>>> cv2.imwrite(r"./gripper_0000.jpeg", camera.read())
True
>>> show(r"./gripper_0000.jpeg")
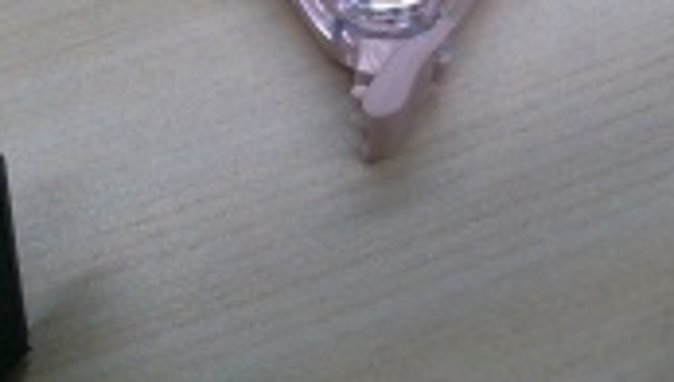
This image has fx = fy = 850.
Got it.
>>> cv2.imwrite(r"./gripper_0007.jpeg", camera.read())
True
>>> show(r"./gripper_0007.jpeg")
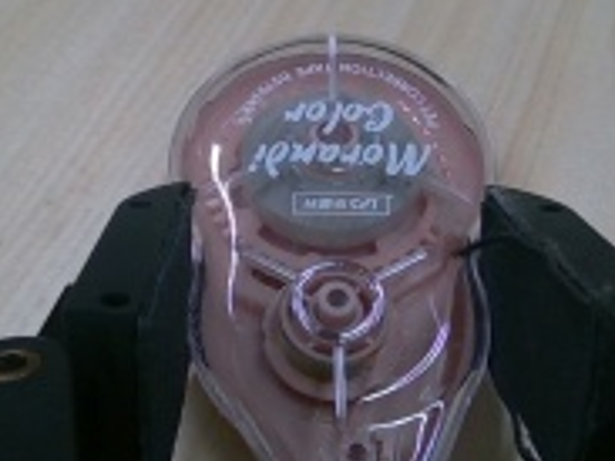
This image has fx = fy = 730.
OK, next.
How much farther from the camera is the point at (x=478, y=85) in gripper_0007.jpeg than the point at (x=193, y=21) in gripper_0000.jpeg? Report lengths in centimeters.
3.0 cm

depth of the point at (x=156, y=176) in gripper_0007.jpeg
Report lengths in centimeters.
13.5 cm

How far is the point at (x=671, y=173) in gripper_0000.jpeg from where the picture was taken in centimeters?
10.6 cm

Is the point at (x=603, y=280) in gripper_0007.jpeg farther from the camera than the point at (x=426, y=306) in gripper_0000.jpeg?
no

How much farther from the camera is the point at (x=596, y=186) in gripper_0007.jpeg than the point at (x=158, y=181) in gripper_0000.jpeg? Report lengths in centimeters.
2.8 cm

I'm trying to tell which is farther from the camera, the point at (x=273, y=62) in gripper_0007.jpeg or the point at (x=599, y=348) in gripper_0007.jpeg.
the point at (x=273, y=62) in gripper_0007.jpeg

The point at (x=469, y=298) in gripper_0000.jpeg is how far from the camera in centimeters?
10.1 cm

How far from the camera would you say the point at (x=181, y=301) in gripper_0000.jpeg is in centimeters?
10.2 cm

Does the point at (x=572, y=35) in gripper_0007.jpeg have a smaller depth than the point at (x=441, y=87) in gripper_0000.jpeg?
no

